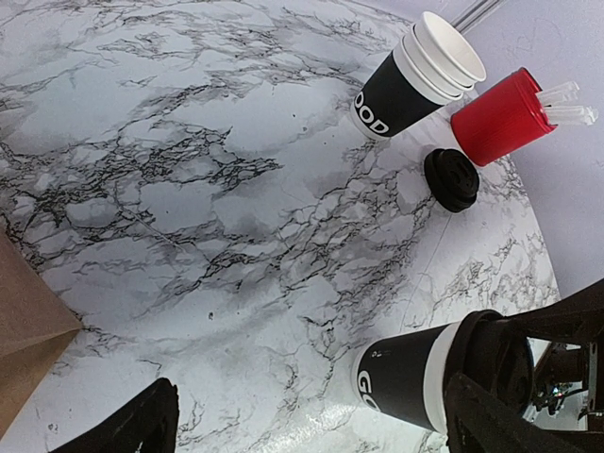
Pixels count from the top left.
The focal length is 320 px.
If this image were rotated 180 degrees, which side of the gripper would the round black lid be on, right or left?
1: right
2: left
2
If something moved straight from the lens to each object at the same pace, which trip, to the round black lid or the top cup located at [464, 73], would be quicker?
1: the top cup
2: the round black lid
1
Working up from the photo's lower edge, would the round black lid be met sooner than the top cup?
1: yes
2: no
1
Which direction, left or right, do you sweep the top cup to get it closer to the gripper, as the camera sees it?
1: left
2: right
1
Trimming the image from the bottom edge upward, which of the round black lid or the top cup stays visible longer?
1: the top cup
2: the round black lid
1
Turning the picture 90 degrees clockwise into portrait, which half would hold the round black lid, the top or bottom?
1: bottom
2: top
1
